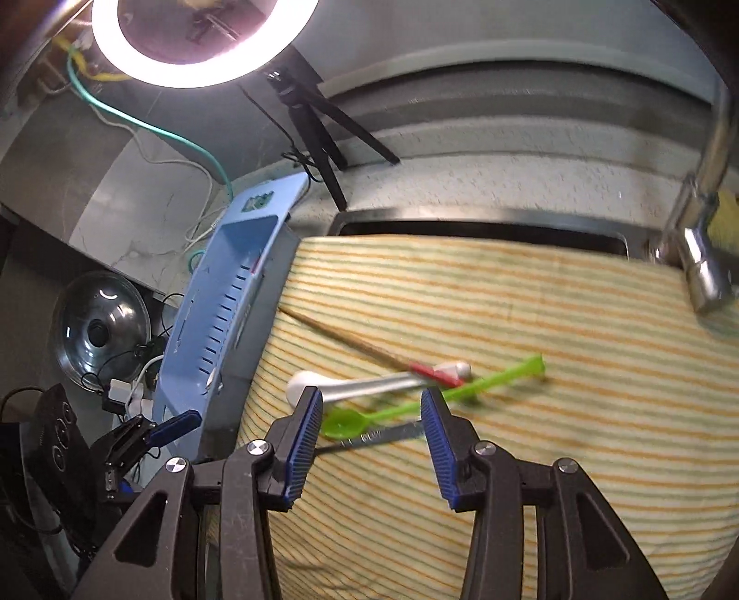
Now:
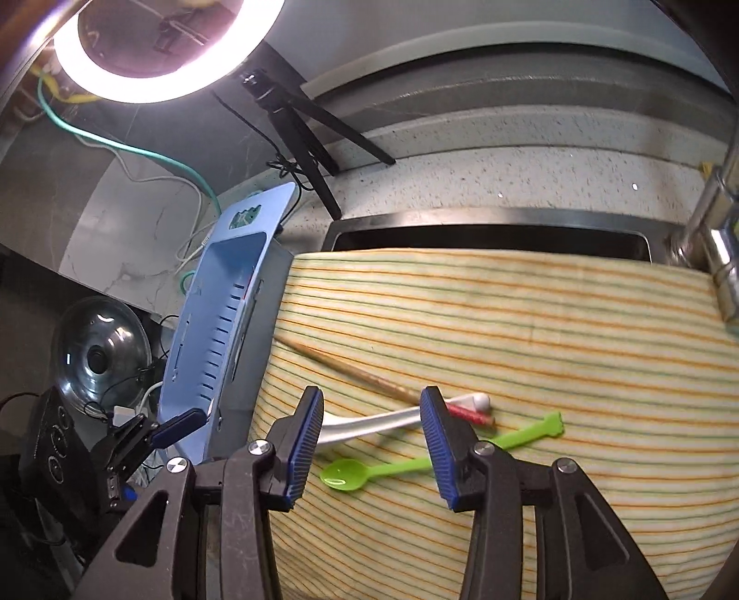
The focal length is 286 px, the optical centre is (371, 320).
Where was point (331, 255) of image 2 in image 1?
[335, 239]
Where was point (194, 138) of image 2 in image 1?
[212, 126]
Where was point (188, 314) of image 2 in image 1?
[194, 290]
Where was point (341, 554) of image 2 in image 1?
[326, 518]
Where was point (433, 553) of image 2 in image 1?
[414, 515]
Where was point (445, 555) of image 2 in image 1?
[426, 517]
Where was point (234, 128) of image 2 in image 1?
[252, 119]
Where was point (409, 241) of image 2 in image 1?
[407, 232]
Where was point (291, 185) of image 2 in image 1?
[303, 175]
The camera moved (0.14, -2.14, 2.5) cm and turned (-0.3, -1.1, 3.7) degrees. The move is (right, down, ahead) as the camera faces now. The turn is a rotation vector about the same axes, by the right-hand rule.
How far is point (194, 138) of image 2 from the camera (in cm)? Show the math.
In image 1: (212, 126)
Lens distortion: too large to triangulate
Depth: about 33.9 cm
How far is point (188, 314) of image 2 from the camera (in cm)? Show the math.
In image 1: (194, 290)
Lens distortion: too large to triangulate
Depth: about 34.0 cm
